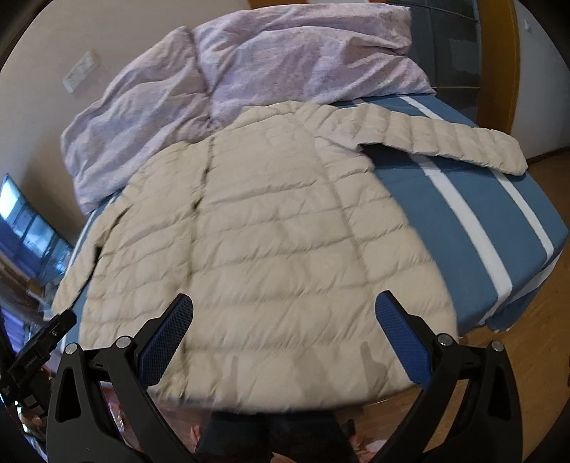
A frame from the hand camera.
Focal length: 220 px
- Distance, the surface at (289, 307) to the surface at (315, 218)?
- 9.1 cm
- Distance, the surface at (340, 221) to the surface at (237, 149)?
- 26.1 cm
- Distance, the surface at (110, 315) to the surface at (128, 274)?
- 8.2 cm
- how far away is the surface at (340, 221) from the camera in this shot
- 20.8 cm
